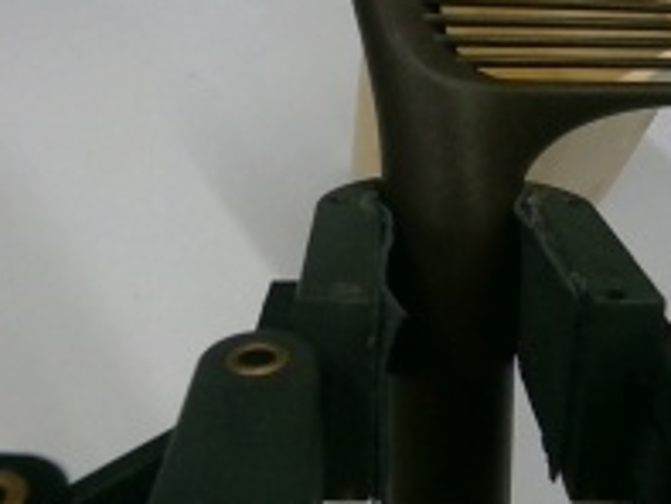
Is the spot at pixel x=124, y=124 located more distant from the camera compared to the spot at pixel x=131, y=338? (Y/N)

Y

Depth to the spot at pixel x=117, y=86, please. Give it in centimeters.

33.2cm

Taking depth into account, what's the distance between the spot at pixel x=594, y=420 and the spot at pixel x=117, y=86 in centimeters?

29.9cm

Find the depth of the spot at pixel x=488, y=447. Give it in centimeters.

9.8cm

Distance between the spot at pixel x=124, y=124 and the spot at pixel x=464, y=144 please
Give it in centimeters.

25.7cm

